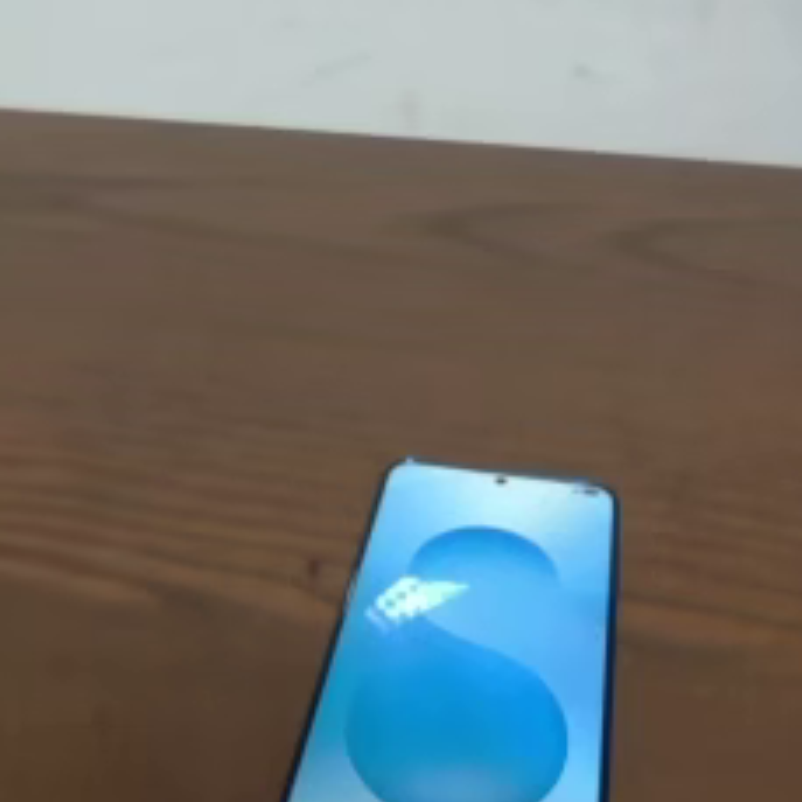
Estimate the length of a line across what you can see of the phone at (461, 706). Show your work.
Actual span ≈ 7.4 cm
Opposite edges: (317, 700), (608, 713)
Apparent span = √((608 − 317)² + (713 − 700)²) = 291 px
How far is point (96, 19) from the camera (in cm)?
60.7
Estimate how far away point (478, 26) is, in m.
0.585
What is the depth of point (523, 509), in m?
0.354
